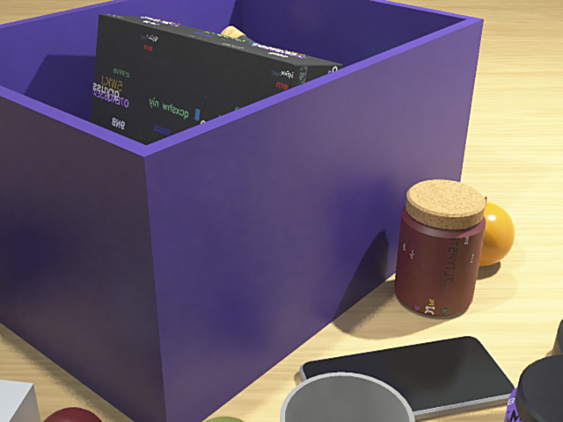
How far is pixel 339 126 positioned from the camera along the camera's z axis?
0.545m

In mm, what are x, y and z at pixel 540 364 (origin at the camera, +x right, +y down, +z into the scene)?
(156, 92, 446)

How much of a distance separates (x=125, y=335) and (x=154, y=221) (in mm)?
106

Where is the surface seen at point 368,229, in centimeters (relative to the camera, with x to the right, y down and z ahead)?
(7.4, 1.6, 63.3)

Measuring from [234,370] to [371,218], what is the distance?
18.0cm

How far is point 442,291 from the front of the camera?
62.5 cm

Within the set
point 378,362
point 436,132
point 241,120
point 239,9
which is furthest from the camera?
point 239,9

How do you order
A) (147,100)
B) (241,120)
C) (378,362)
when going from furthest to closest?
(147,100), (378,362), (241,120)

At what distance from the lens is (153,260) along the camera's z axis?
43.7 centimetres

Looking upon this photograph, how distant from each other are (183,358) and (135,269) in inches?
2.99

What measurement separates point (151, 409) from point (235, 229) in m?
0.138

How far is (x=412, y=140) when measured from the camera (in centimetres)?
64.1

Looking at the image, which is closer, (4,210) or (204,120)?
(4,210)

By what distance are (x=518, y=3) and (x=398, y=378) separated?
52.07 inches

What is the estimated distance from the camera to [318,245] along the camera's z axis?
0.577 m

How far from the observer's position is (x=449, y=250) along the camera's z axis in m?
0.605

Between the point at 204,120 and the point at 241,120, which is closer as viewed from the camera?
the point at 241,120

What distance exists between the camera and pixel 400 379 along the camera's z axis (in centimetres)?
56.2

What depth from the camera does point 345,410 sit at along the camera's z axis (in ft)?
1.558

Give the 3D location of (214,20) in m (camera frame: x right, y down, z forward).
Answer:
(-0.074, -0.210, 0.817)

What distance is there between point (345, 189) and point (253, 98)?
10.1cm

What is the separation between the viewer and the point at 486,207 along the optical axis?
2.279 feet
